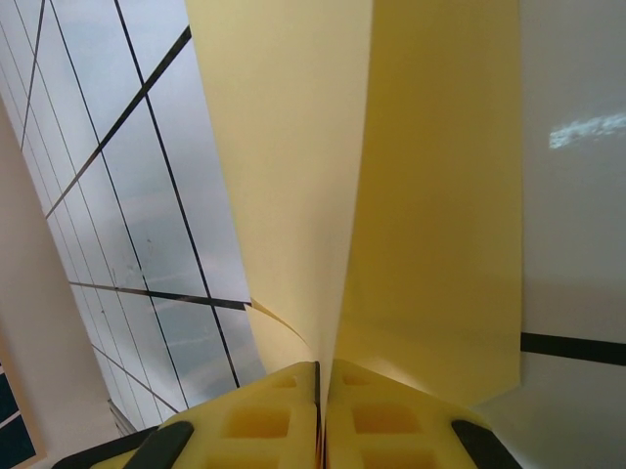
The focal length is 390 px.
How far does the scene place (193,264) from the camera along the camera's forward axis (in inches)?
7.29

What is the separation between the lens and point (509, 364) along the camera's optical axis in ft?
0.25

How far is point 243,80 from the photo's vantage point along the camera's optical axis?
4.44 inches

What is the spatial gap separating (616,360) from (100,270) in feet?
1.30

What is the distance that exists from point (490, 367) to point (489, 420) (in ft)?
0.05

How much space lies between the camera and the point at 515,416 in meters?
0.08

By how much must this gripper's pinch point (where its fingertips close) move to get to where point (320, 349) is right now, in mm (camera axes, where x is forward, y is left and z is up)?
(30, 0, -1)

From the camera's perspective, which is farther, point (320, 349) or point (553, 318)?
point (320, 349)

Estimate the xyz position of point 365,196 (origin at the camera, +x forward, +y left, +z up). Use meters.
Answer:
(0.089, -0.012, 0.010)

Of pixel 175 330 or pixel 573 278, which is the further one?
pixel 175 330

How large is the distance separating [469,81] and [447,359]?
57 millimetres

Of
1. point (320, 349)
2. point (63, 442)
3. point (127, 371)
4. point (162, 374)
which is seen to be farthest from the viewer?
point (63, 442)

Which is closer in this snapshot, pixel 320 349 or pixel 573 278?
pixel 573 278

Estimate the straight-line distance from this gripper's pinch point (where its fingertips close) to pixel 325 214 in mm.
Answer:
42

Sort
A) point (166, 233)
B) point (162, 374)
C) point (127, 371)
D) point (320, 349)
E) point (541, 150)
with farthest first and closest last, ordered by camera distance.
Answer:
point (127, 371) > point (162, 374) > point (166, 233) > point (320, 349) > point (541, 150)

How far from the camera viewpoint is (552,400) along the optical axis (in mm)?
72

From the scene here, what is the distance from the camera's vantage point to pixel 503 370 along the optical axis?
0.252ft

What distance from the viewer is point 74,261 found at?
475 mm

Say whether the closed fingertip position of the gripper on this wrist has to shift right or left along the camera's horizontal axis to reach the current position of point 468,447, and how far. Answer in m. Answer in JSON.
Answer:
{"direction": "right", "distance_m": 0.021}

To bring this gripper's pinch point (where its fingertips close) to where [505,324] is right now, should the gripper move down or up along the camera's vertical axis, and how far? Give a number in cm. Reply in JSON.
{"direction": "up", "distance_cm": 1.8}

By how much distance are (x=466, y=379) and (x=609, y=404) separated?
25 mm

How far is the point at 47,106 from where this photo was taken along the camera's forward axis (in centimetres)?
33.3

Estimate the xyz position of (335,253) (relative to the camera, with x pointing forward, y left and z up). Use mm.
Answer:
(104, -6, -4)

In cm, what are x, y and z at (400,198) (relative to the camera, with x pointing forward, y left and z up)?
(8.2, -1.9, 0.8)

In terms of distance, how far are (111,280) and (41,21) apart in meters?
0.20

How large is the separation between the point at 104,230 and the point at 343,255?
10.53 inches

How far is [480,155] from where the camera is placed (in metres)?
0.07
